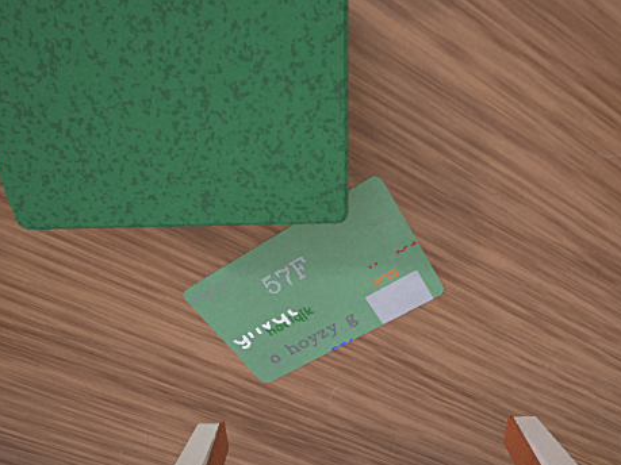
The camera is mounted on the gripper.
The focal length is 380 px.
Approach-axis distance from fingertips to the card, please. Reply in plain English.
34 mm from the fingertips.
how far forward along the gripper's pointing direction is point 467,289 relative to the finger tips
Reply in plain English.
About 35 mm along the axis.
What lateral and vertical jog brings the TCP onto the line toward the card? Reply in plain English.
Go 17 mm left and 37 mm up.
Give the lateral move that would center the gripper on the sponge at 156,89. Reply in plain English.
Something like 50 mm left.
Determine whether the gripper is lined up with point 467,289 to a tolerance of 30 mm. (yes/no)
no
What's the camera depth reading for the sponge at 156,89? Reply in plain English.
The depth is 83 mm.
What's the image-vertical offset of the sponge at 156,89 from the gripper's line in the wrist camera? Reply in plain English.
Looks like 104 mm up.
